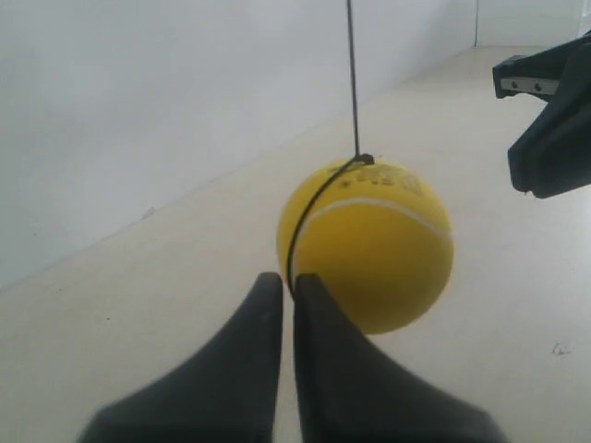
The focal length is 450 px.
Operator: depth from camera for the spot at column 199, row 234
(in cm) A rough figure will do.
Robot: 56 cm
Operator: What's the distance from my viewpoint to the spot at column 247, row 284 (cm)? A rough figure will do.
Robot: 46 cm
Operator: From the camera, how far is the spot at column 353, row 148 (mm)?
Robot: 717 mm
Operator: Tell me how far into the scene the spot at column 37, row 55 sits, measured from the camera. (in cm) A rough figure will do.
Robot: 47 cm
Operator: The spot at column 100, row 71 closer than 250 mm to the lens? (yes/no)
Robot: no
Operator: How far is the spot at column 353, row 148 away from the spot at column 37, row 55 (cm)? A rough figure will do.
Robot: 44 cm
